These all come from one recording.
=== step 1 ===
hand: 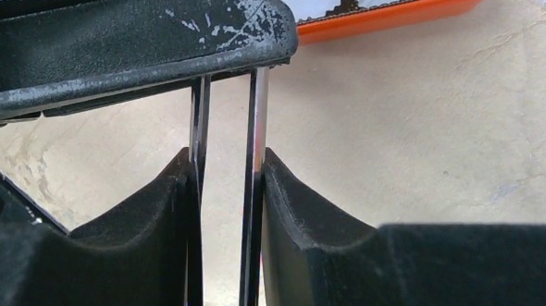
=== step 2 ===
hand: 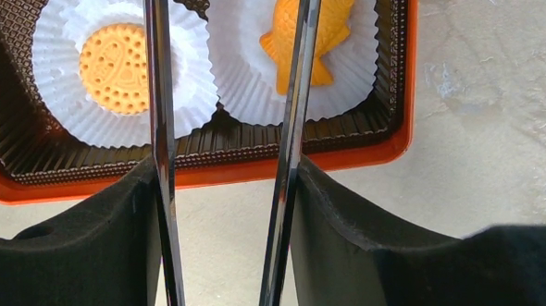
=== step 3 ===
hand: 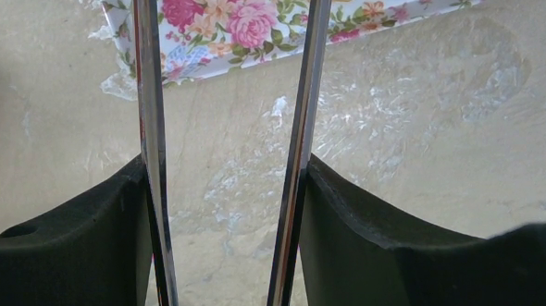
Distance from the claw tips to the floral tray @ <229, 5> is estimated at 0.146 m.
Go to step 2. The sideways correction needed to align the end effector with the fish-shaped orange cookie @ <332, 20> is 0.046 m right.
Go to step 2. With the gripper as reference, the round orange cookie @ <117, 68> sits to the left.
